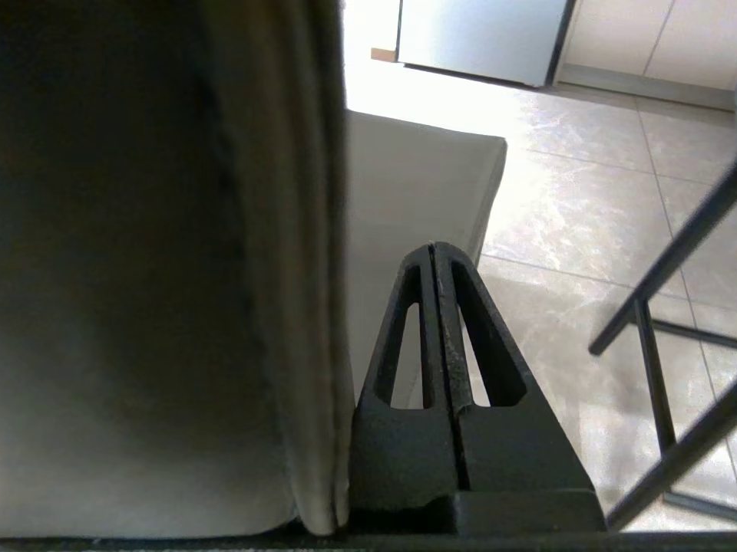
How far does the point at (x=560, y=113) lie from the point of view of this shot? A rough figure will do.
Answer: It's roughly 188cm from the lens.
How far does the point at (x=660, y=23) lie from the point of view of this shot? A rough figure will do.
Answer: It's roughly 184cm from the lens.
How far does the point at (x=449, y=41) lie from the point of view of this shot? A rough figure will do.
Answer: It's roughly 202cm from the lens.
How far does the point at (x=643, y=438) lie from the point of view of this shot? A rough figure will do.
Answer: It's roughly 87cm from the lens.
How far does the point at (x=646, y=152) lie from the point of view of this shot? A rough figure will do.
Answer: It's roughly 167cm from the lens.
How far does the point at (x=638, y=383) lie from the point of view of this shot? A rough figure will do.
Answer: It's roughly 96cm from the lens.
